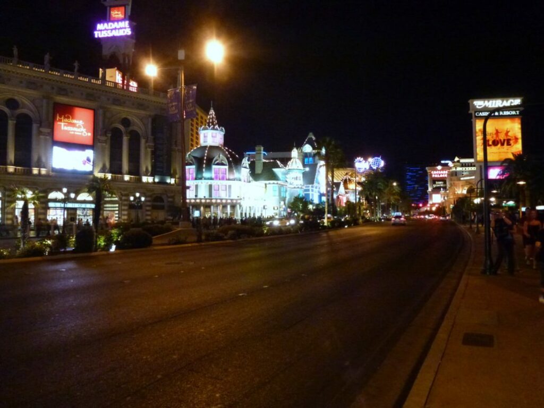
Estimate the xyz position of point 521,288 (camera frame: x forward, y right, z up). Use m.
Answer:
(10.65, 5.69, -1.93)

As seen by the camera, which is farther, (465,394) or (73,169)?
(73,169)

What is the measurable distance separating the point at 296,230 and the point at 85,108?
97.8ft

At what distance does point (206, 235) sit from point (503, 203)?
44.7m

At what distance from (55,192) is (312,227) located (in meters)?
28.4

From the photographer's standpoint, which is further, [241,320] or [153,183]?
[153,183]

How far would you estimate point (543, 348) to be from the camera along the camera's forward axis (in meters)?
6.11

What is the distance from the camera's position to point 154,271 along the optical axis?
47.0 feet

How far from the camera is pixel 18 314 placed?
316 inches

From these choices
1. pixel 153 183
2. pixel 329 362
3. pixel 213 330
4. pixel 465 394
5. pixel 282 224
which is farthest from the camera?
pixel 153 183

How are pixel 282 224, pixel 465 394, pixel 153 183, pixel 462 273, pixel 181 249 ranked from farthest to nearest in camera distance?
pixel 153 183 → pixel 282 224 → pixel 181 249 → pixel 462 273 → pixel 465 394

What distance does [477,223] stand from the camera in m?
39.7

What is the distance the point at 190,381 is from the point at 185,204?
2498cm

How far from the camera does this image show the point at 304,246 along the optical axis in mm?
25422

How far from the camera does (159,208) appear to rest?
62.2 meters

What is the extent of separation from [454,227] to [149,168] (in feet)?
129

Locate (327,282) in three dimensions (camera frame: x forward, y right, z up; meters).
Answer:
(12.32, 1.46, -2.08)

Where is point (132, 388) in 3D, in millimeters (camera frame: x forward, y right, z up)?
(4805, -1433, -1891)

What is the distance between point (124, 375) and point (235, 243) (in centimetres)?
2437

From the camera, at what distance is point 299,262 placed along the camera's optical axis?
1722cm

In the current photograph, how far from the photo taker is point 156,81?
70562 millimetres

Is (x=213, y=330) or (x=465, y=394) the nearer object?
(x=465, y=394)

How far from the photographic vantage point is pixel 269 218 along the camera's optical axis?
212 ft
